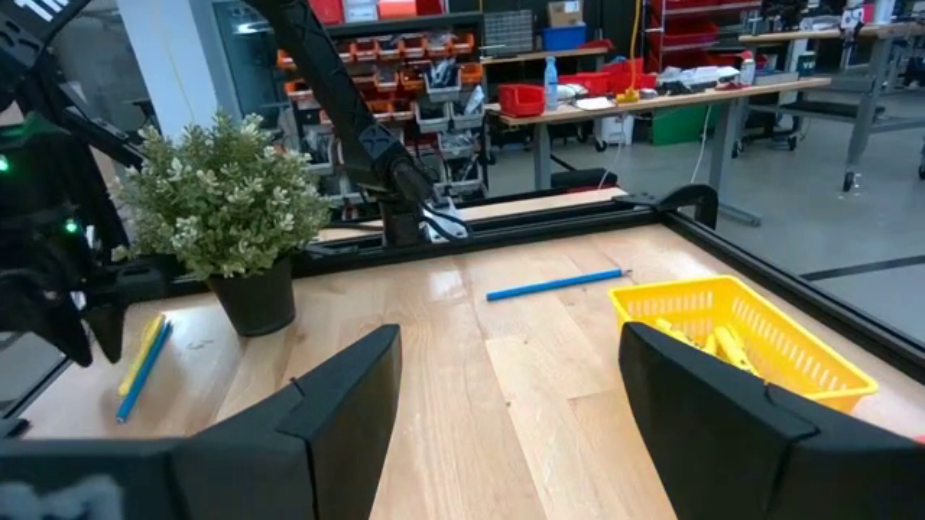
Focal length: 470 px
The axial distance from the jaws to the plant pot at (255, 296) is 32.3 centimetres.
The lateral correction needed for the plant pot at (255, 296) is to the left.
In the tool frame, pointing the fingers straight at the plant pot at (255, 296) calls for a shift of 22.0 centimetres left and 14.0 centimetres down.
